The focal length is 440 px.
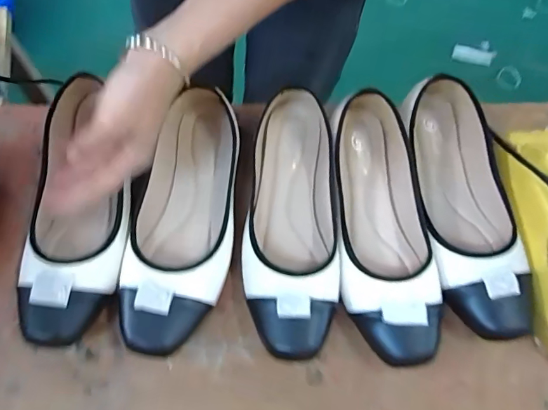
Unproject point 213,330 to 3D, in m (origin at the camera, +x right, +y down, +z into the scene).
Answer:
(-0.053, 0.110, 0.382)

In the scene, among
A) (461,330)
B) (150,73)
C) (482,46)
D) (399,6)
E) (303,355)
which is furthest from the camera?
(399,6)

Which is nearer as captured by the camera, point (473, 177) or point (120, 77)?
point (120, 77)

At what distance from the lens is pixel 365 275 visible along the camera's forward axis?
36.9 cm

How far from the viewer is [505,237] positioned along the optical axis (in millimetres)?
390

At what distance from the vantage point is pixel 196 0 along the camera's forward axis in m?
0.307

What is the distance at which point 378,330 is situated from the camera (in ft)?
1.189

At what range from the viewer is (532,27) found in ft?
5.289

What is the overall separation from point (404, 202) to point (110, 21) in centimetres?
147.0

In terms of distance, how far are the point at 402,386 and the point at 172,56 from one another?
0.316 meters

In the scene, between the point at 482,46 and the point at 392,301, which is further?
the point at 482,46

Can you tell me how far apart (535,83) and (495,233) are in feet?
4.516

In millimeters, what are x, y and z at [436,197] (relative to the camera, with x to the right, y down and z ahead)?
(158, -8, 437)

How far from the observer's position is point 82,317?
35.6 centimetres

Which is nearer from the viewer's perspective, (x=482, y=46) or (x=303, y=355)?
(x=303, y=355)

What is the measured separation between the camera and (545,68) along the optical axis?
5.127 ft

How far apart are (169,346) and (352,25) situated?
0.476 meters

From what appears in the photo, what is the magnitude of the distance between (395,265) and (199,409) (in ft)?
0.688

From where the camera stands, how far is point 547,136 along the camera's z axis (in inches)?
15.97

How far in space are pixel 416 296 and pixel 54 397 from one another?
0.308 metres

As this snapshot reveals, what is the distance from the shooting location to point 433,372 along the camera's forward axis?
0.377 metres

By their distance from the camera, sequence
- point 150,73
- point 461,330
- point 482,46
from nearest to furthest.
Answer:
1. point 150,73
2. point 461,330
3. point 482,46

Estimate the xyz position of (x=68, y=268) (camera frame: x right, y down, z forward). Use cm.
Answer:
(-16.8, 5.2, 35.5)
